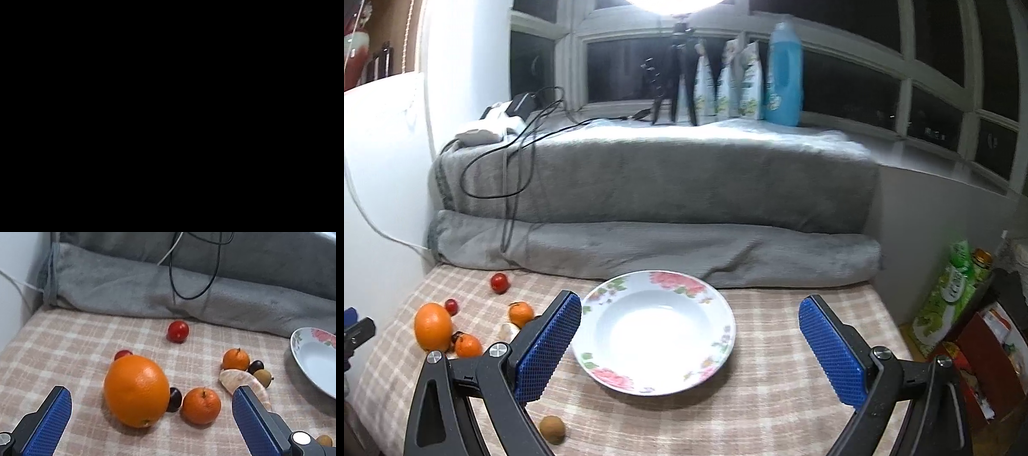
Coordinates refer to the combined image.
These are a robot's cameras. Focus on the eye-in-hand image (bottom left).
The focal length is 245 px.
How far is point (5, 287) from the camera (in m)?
0.300
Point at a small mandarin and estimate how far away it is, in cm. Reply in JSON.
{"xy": [201, 405], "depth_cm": 23.7}
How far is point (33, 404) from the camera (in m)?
0.233
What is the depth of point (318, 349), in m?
0.364
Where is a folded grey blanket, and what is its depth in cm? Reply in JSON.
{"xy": [236, 266], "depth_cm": 40.5}
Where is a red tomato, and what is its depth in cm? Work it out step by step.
Location: (177, 332)
Edge pixels: (174, 342), (181, 320)
Apparent span = √((181 − 174)² + (342 − 320)²) = 23 px
Actual span ≈ 3.5 cm
Distance = focal length × actual span / apparent span = 245 × 3.5 / 23 = 37.3 cm
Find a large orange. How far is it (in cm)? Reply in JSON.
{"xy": [136, 391], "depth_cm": 21.1}
